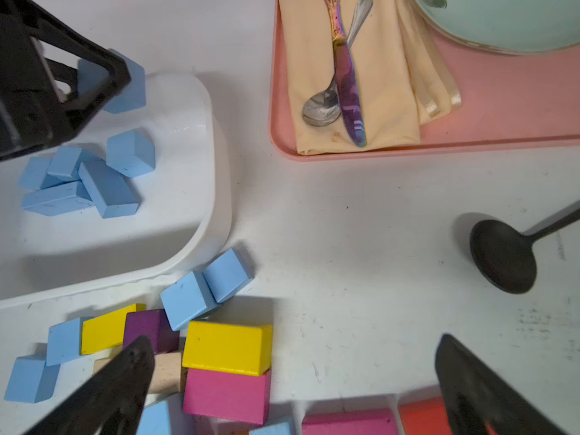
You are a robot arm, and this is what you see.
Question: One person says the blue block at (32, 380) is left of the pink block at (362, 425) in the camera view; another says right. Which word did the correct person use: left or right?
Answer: Left.

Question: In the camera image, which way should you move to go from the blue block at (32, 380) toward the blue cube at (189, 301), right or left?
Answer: Right.

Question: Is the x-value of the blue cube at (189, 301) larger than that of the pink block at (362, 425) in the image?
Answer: No.

